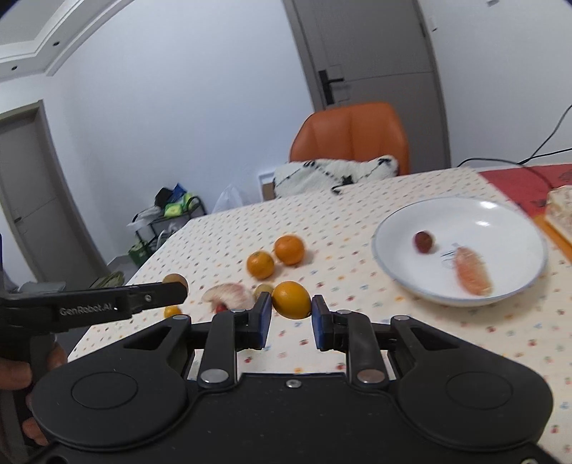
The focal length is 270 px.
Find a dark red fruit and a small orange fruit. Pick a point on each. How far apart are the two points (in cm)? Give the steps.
Dark red fruit: pixel (424, 239), depth ≈ 29.5 cm
Small orange fruit: pixel (289, 247), depth ≈ 35.8 cm
Offset in the image plane ≈ 16.4 cm
Depth offset = 35.8 - 29.5 = 6.3 cm
Total distance = √(offset in the image plane² + depth offset²) = √(16.4² + 6.3²) = 17.6 cm
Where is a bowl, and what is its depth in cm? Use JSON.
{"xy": [511, 247], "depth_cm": 24.0}
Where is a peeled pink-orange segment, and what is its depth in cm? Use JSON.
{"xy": [471, 273], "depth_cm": 22.1}
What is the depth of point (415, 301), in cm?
24.8
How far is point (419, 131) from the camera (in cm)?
158.3
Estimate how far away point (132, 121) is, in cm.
177.3
